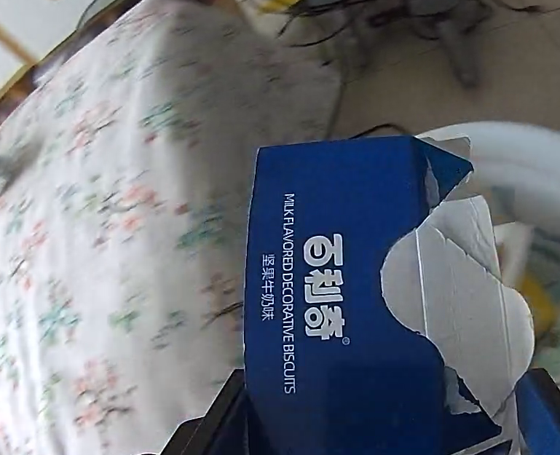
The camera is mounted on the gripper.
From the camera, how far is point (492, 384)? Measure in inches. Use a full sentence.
From the lens, point (492, 384) is about 3.7 in away.
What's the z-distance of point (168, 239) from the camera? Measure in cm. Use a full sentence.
The camera sees point (168, 239) at a depth of 24.7 cm.
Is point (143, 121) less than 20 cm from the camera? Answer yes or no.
No.
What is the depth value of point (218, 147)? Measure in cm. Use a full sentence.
Point (218, 147) sits 28.7 cm from the camera.
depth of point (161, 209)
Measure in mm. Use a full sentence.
In this image, the depth of point (161, 209) is roughly 258 mm.
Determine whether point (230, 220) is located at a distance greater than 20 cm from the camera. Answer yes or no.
Yes.
